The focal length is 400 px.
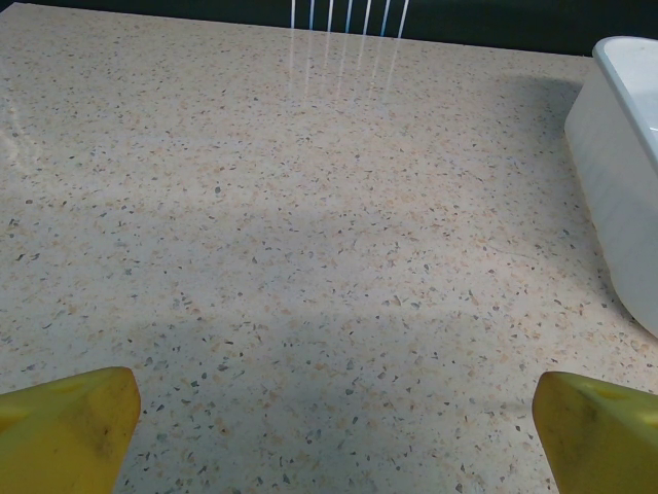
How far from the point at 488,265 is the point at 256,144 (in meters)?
0.163

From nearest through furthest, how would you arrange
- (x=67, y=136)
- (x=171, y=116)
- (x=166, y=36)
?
1. (x=67, y=136)
2. (x=171, y=116)
3. (x=166, y=36)

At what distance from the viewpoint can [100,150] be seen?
24.6 centimetres

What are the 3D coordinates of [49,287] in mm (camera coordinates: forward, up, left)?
(180, -19, 127)

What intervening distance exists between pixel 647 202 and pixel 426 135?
5.77 inches

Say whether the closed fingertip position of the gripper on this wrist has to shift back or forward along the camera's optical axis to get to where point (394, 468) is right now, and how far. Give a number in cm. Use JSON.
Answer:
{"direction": "forward", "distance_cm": 5.4}

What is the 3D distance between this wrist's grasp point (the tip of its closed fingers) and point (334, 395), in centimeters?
7.4

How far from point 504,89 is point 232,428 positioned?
0.354m

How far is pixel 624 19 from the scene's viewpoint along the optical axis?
1.346 feet

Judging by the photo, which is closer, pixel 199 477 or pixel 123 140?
pixel 199 477

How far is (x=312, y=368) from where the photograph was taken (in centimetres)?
16.9

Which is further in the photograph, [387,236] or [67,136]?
[67,136]

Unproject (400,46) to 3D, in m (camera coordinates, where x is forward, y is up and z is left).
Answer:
(0.394, 0.197, -0.071)

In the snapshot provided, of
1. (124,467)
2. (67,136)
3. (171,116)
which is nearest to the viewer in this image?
(124,467)

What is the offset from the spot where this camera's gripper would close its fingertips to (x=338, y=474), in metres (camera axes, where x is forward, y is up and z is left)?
(0.051, -0.048, -0.002)

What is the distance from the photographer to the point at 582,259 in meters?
0.227

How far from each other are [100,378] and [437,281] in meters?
0.162

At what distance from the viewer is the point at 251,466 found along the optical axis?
0.143 metres

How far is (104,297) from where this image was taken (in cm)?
18.0

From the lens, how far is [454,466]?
0.149m

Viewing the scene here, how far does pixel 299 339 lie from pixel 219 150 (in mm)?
142

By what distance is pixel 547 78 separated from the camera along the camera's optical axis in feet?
1.254

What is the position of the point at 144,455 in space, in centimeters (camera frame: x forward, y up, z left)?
(14.1, -7.4, 6.6)

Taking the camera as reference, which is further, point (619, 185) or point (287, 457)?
point (619, 185)

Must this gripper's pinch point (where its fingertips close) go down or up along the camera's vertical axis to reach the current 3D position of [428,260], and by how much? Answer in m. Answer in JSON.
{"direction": "up", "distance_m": 0.026}

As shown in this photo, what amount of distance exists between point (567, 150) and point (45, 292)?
345mm

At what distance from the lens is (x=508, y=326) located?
0.634 feet
